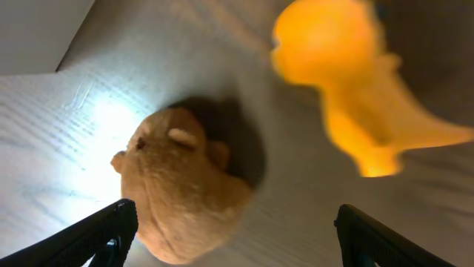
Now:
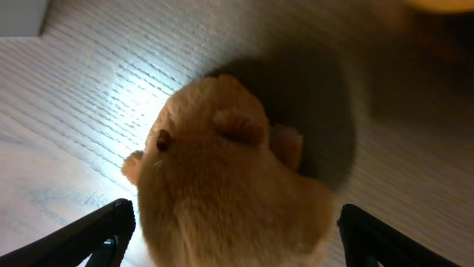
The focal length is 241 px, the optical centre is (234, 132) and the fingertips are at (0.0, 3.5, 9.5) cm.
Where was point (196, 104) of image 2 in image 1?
[160, 124]
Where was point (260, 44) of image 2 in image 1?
[207, 89]
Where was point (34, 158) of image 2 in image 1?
[33, 158]
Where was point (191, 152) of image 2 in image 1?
[155, 151]
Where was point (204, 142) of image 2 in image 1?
[162, 145]
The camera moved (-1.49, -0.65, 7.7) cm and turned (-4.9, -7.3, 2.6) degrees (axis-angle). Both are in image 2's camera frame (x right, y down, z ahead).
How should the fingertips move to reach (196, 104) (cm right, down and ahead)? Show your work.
Same point in image 1: (160, 124)
Lens distortion: small
Corrected for the turn = (160, 124) rotated by (4.9, 7.3, -2.6) degrees = (191, 106)
Disparity in x = 191 - 196 = -5 px, too small to triangulate
Estimated depth: about 9.9 cm
Right of the camera = (x - centre x) * depth / focal length = (196 - 234) * 9.9 / 241 = -1.6 cm
Down from the camera = (y - centre y) * depth / focal length = (104 - 132) * 9.9 / 241 = -1.2 cm
From the fingertips = (right, down, depth) - fingertips = (-1.6, -1.2, 9.9) - (0.0, 3.5, 9.5) = (-1.6, -4.7, 0.4) cm
Between the fingers? no
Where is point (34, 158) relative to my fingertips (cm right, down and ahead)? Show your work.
Same point in image 1: (33, 158)
Lens distortion: small
Corrected for the turn = (33, 158) rotated by (4.9, 7.3, -2.6) degrees = (82, 143)
Disparity in x = 82 - 34 = 48 px
Pixels from centre = 82 - 234 = -152 px
Depth = (focal length * move right - pixels from centre * move ahead) / disparity = (241 * (-1.49) - (-152) * 7.7) / 48 = (-359.09 - (-1170.4)) / 48 = 811.31 / 48 = 16.9 cm
Right of the camera: about -14.2 cm
Down from the camera: about 1.8 cm
From the fingertips = (right, down, depth) - fingertips = (-14.2, 1.8, 16.9) - (0.0, 3.5, 9.5) = (-14.2, -1.7, 7.4) cm
Between the fingers? no
